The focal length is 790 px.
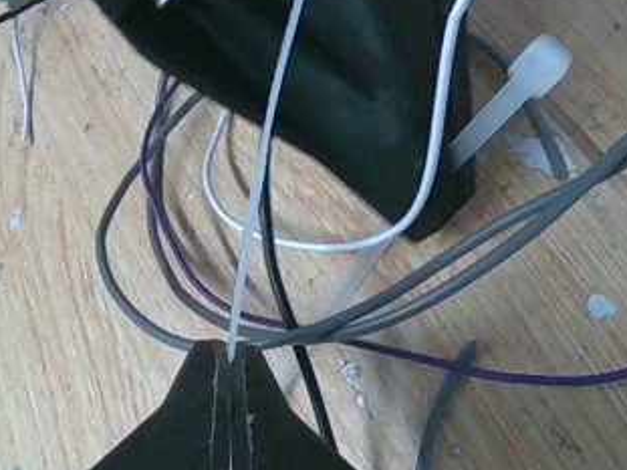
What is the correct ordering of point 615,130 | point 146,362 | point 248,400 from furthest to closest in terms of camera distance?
point 146,362 > point 615,130 > point 248,400

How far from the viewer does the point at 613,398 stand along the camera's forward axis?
0.152m

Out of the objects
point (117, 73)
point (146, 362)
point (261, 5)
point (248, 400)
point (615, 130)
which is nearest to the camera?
point (248, 400)

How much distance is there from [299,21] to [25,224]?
0.468 feet

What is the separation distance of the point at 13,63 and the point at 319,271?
15.5 centimetres

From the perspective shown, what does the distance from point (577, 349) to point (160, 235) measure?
11.6cm

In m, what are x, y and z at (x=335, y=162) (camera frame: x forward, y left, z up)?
(0.168, -0.004, 0.015)

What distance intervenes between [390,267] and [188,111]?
0.081 metres

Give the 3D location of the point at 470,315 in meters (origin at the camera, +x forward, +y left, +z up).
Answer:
(0.171, -0.033, -0.017)

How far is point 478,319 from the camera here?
169mm

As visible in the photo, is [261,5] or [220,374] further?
[261,5]

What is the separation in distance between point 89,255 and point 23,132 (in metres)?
0.061

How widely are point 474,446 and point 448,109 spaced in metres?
0.068

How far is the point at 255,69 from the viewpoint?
0.163 meters

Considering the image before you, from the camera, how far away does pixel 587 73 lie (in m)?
0.173

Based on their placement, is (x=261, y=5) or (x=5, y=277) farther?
(x=5, y=277)

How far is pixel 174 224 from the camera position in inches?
8.62

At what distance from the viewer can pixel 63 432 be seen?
8.59 inches

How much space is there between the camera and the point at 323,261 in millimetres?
192

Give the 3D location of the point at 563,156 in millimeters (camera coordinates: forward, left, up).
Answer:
(170, -52, 16)

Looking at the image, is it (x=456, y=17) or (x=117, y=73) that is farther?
(x=117, y=73)

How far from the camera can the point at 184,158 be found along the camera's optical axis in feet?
0.733

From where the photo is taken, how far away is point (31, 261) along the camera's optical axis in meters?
0.244
